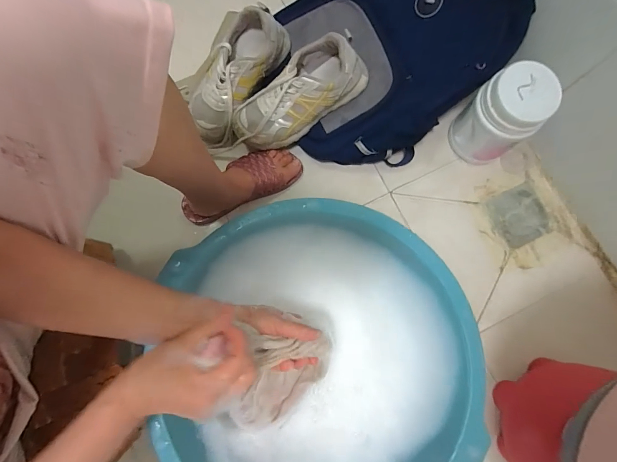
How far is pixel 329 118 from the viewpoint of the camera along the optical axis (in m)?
0.590

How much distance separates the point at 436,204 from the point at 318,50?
35.1 centimetres

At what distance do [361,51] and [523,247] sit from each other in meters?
0.464

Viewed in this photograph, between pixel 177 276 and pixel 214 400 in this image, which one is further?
pixel 177 276

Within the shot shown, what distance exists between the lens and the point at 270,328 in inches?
13.80

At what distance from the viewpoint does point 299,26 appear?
634mm

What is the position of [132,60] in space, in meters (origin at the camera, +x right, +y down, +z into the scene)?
(-0.121, -0.117, 0.219)

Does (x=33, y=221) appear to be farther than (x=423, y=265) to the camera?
No

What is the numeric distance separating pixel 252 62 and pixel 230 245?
33.2 cm

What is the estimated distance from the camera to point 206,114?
0.582m

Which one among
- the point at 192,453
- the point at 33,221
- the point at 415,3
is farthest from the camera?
the point at 415,3

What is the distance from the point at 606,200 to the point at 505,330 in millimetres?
290

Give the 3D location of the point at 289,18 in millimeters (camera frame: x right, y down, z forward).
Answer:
(-38, -421, 633)

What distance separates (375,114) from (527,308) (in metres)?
0.444

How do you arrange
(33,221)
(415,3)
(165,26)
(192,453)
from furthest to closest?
(415,3) → (192,453) → (33,221) → (165,26)

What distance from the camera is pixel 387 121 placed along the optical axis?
0.560 m

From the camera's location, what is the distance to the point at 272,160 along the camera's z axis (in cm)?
60.3

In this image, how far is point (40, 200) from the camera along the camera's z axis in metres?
0.249

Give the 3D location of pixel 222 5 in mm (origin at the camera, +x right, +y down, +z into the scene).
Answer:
(-179, -471, 668)

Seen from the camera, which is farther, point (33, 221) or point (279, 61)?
point (279, 61)

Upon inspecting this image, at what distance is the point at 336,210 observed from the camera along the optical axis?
0.406 m

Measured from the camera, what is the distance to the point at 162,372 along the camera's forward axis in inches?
10.84

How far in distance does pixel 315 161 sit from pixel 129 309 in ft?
1.423
